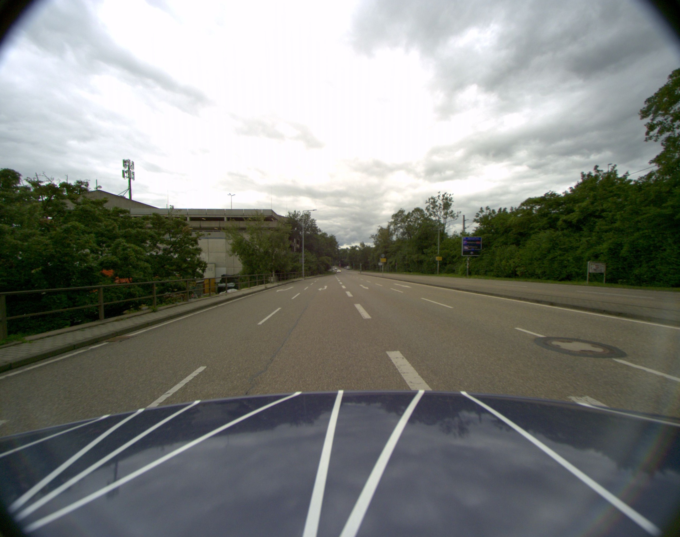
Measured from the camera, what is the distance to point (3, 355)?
4.56 m

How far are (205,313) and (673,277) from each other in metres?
22.9

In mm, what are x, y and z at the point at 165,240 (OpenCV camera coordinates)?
(-9711, -1683, 13180)

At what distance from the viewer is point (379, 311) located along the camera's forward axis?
8988 millimetres

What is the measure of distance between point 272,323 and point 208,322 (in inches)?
88.2

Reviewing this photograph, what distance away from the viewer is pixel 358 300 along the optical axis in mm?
12019

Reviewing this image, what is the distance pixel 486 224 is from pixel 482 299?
23358mm

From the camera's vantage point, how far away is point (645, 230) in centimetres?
1332

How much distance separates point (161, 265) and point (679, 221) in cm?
2589

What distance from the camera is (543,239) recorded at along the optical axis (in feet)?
64.7

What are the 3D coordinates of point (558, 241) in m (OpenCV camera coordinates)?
(17.44, -2.40, 19.13)

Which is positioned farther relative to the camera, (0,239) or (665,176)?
(665,176)

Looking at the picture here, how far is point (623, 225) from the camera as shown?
606 inches

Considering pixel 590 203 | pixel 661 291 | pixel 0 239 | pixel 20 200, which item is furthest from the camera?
pixel 590 203

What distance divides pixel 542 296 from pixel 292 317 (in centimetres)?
1075

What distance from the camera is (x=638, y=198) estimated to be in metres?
13.6

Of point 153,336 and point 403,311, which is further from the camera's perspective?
point 403,311

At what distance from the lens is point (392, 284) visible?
22.5m

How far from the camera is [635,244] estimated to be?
1381cm

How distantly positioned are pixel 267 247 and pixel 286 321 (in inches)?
747

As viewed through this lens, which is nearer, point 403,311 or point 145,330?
point 145,330

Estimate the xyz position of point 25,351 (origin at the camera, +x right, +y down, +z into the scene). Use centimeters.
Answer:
(-637, 161, 481)

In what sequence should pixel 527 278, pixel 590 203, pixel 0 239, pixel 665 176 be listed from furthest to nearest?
1. pixel 527 278
2. pixel 590 203
3. pixel 665 176
4. pixel 0 239
